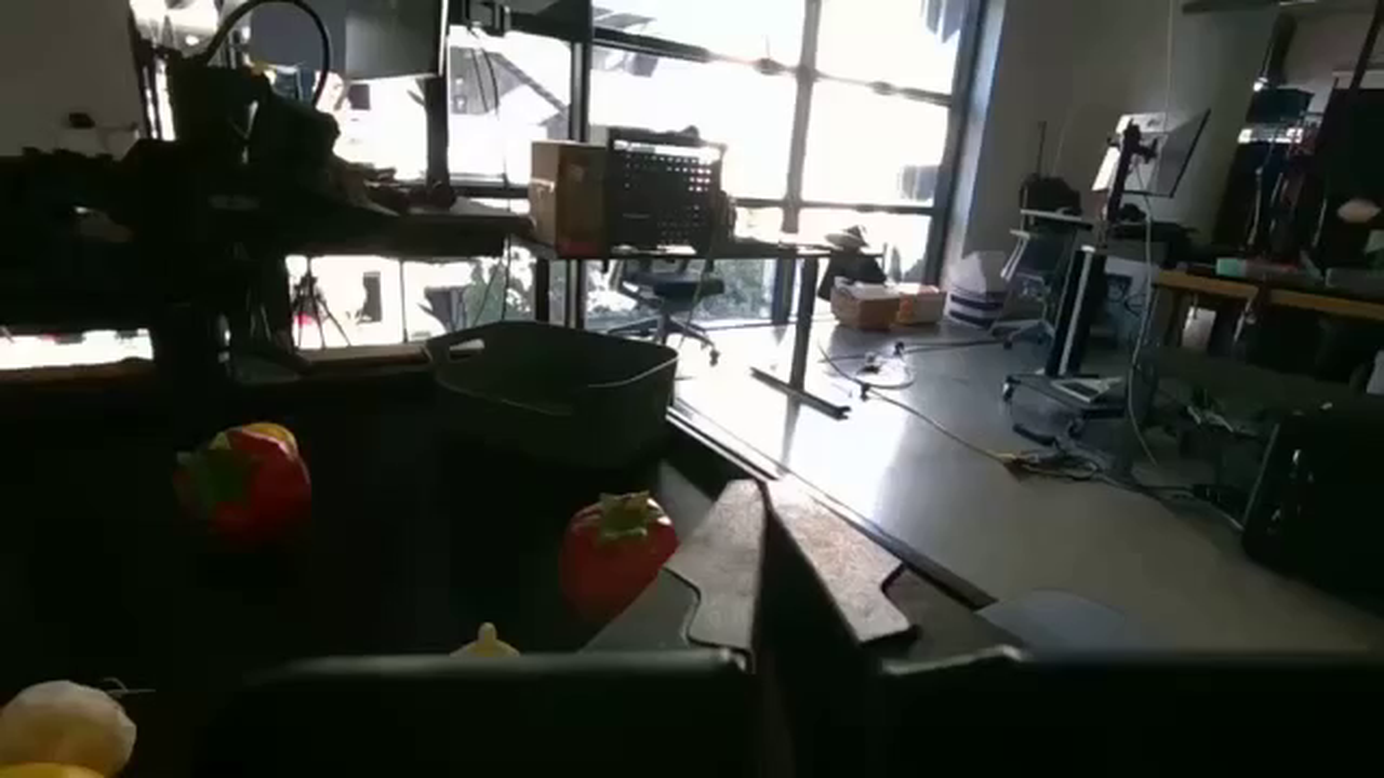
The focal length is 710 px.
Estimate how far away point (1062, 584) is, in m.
2.082
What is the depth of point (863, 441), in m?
3.080
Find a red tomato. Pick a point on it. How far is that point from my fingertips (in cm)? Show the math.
Where the fingertips would meet: pixel (772, 511), depth: about 10.9 cm
Red tomato: pixel (621, 539), depth: about 35.8 cm
Ahead = object depth - fingertip depth = 35.8 - 10.9 = 24.9 cm
Right of the fingertips: about -5.3 cm
Down from the fingertips: about 5.6 cm
Distance = sqrt(ahead^2 + right^2 + down^2) = sqrt(24.9^2 + (-5.3)^2 + 5.6^2) = 26.1 cm
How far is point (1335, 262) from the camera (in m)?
2.442
